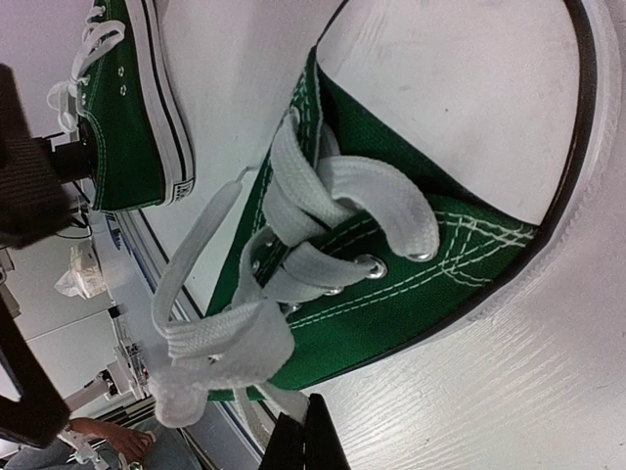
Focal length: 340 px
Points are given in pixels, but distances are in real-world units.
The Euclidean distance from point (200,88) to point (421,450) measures 253 mm.
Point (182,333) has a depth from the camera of 94 mm.
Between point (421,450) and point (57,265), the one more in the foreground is point (421,450).
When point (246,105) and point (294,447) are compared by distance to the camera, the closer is point (294,447).
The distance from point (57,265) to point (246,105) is 1695 mm.
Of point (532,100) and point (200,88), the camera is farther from point (200,88).
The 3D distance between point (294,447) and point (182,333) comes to 48 mm.
